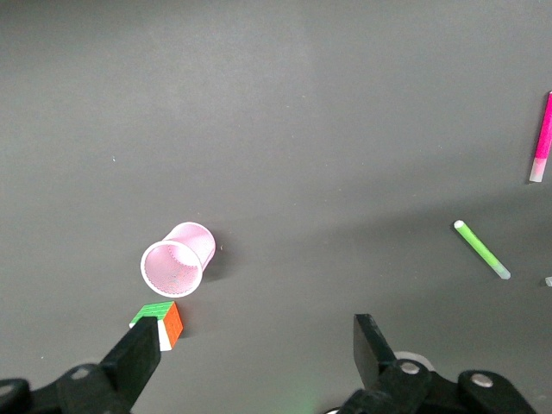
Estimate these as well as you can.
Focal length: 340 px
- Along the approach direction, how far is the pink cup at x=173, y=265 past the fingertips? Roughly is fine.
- About 14 inches along the axis.
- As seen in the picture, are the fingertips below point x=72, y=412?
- No.
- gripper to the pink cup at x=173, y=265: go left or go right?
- I'd say left.
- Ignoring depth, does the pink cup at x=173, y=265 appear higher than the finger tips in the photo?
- Yes.
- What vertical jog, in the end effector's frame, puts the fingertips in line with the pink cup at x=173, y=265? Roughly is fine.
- Move the gripper 2 inches down.
